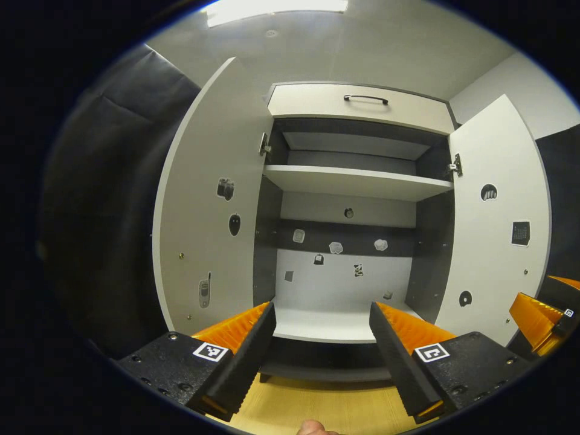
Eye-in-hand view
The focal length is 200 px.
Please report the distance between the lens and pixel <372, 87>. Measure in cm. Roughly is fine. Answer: 41 cm.
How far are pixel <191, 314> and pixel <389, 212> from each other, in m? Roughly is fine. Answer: 0.65 m.
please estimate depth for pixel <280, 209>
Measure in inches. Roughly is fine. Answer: 26 in.
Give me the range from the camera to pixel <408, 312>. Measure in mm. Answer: 469 mm.
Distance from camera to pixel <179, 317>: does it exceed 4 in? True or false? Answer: True.
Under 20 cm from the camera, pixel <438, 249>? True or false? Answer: False.
